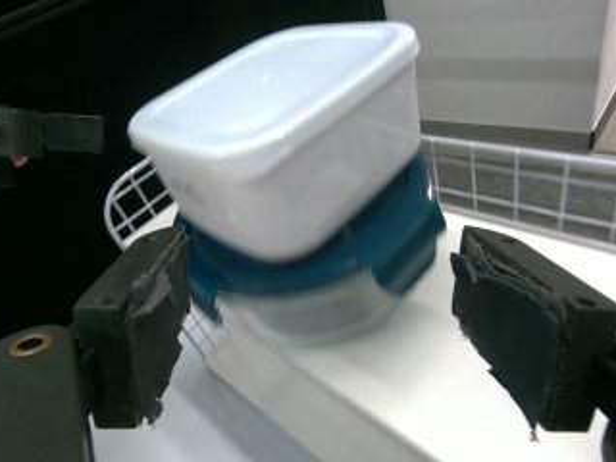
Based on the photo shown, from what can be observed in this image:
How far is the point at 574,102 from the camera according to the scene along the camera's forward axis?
1485mm

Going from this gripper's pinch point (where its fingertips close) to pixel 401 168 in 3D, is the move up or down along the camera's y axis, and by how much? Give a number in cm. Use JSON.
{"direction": "up", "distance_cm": 3.9}

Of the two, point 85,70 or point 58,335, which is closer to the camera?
point 58,335

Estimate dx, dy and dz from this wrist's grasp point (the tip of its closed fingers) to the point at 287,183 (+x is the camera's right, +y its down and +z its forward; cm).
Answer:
(-1.1, -2.6, 6.3)

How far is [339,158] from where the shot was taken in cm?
18.7

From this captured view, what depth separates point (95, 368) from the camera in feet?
0.227

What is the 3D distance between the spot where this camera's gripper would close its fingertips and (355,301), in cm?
11.2

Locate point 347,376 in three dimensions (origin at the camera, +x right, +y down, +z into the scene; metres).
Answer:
(0.020, 0.075, 0.218)

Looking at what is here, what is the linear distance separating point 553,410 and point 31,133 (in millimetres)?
254

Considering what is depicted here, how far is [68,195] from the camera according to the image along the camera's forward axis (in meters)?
1.032

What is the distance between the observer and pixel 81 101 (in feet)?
3.332

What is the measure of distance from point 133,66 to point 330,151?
110.9 cm

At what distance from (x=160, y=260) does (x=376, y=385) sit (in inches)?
6.20

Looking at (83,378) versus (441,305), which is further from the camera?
(441,305)

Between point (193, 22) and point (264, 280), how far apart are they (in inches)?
47.88

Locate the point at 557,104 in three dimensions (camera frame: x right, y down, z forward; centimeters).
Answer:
(87.8, -44.6, 151.5)

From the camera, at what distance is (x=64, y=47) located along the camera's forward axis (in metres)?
0.955

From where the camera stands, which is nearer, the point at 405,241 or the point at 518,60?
the point at 405,241

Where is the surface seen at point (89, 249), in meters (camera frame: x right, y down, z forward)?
(-0.600, 0.050, 1.117)

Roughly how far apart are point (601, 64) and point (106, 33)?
148.6 centimetres

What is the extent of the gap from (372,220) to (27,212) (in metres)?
1.046

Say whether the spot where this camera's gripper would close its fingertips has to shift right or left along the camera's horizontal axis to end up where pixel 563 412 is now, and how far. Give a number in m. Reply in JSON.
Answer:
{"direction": "right", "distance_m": 0.042}

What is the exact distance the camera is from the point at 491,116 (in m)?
1.665

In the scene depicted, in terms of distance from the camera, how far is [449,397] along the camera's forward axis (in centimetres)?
19.8

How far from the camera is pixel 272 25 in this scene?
53.35 inches

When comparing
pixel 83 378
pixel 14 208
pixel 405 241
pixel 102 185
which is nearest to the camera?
pixel 83 378

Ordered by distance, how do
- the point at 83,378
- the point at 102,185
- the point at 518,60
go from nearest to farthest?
1. the point at 83,378
2. the point at 102,185
3. the point at 518,60
